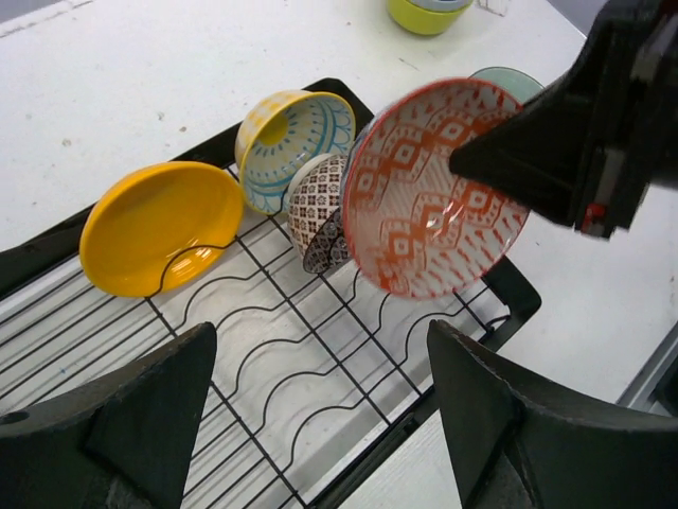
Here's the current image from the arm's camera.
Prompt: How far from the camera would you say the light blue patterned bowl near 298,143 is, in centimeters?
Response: Estimated at 39.8 cm.

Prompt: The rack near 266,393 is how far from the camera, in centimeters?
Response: Maybe 35.2 cm.

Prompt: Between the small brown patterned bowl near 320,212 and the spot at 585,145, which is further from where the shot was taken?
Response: The small brown patterned bowl near 320,212 is the farther one.

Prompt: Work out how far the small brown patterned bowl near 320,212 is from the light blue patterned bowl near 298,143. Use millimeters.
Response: Approximately 132 mm.

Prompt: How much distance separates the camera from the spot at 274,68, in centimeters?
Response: Roughly 46.3 cm.

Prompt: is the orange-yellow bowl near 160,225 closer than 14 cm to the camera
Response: no

